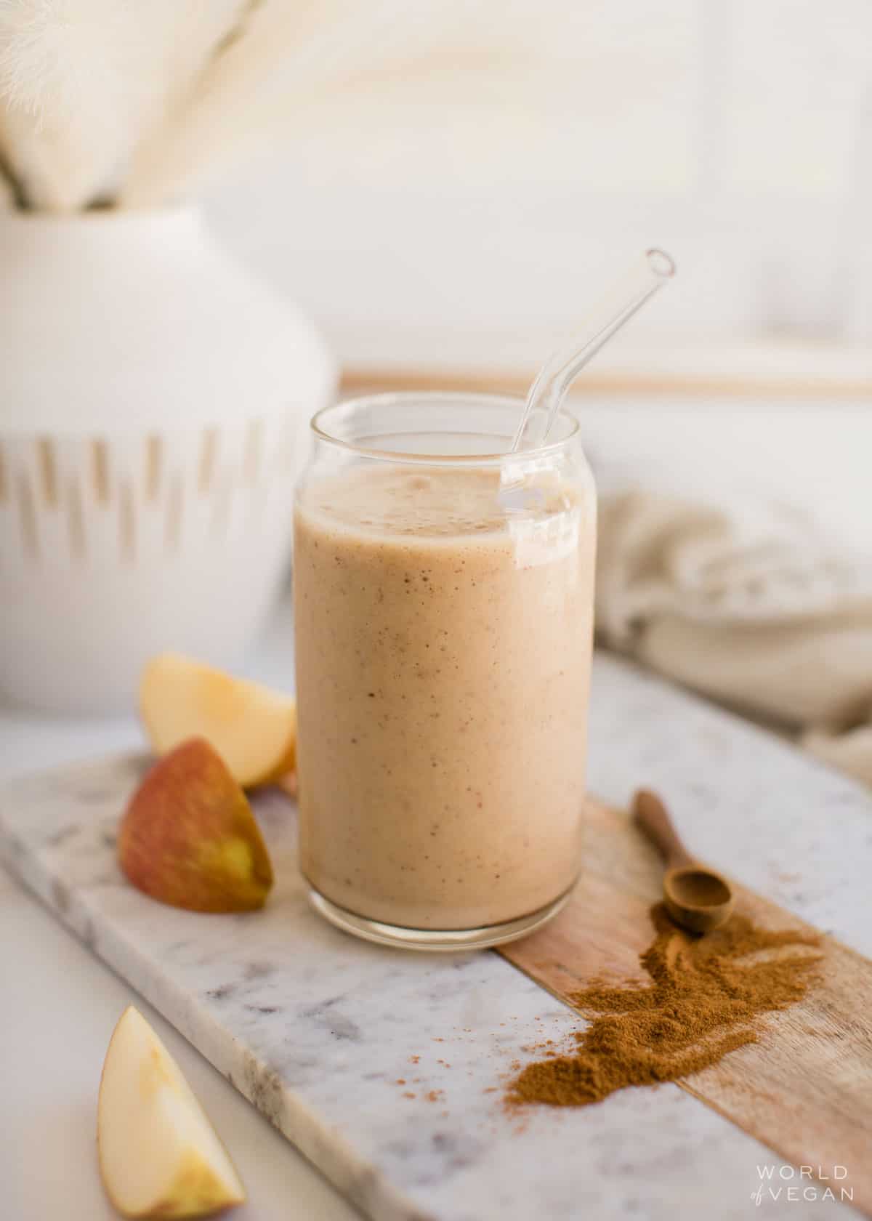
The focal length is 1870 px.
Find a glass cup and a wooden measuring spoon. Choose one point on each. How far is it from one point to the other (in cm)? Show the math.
Glass cup: pixel (441, 667), depth ≈ 44.0 cm
Wooden measuring spoon: pixel (683, 871), depth ≈ 48.6 cm
Offset in the image plane ≈ 8.4 cm
Depth offset = 48.6 - 44.0 = 4.6 cm
Distance = √(offset in the image plane² + depth offset²) = √(8.4² + 4.6²) = 9.6 cm
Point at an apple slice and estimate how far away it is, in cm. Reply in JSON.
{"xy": [195, 835], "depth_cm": 48.3}
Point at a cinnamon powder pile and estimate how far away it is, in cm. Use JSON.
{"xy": [676, 1011], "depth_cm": 43.9}
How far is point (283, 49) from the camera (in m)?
0.525
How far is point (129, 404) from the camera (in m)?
0.556
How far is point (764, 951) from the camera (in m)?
0.466
